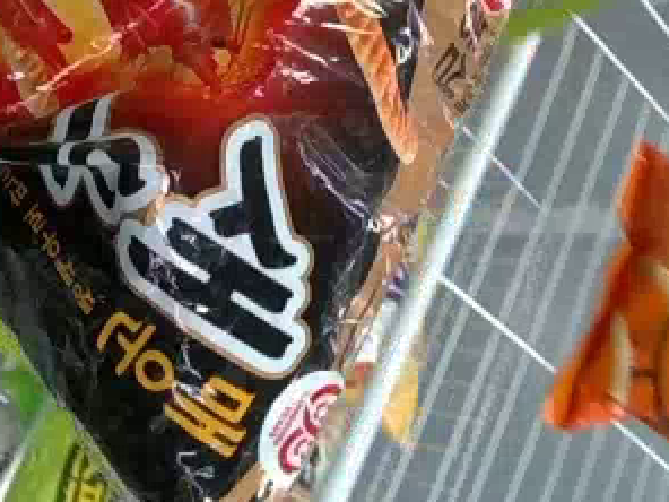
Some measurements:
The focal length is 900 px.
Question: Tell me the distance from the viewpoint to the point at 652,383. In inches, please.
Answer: about 17in

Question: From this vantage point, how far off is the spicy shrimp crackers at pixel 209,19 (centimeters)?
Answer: about 19cm

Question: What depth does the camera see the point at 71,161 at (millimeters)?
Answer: about 170mm

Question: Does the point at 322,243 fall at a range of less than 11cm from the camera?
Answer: no

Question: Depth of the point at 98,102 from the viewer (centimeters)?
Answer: about 18cm

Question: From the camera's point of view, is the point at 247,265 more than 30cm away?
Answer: no

